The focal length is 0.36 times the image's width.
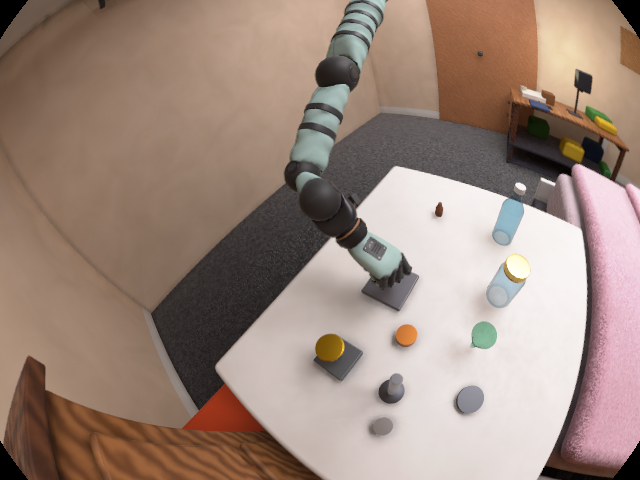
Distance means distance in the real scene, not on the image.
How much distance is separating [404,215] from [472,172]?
1748 millimetres

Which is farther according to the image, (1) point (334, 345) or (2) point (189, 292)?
(2) point (189, 292)

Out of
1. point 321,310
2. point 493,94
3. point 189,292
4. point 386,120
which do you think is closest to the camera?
point 321,310

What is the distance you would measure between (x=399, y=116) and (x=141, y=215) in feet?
11.887

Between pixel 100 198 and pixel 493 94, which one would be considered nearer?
pixel 100 198

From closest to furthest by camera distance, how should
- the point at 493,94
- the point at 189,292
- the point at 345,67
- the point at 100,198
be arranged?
the point at 345,67, the point at 100,198, the point at 189,292, the point at 493,94

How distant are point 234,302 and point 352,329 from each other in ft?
4.191

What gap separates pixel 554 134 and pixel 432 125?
6.036 ft

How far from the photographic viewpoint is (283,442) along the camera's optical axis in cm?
34.7

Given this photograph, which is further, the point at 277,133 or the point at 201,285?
the point at 277,133

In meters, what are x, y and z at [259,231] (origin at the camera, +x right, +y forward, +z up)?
(-0.546, 2.006, 0.077)

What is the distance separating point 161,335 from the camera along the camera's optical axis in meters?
1.474

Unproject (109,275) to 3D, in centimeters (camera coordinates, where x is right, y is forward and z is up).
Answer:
(-172.4, 128.4, -29.1)

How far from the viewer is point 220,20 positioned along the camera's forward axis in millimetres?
1156

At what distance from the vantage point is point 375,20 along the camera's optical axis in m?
0.368

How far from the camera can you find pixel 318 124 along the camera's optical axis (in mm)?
394

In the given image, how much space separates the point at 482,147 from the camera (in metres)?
2.056

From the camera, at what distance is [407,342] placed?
0.424 metres

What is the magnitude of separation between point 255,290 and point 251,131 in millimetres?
1435

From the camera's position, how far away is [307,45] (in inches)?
74.33

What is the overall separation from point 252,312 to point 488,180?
2308 mm

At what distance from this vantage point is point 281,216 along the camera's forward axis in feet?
6.776

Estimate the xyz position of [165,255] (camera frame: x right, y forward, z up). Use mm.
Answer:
(-1350, 1672, -135)
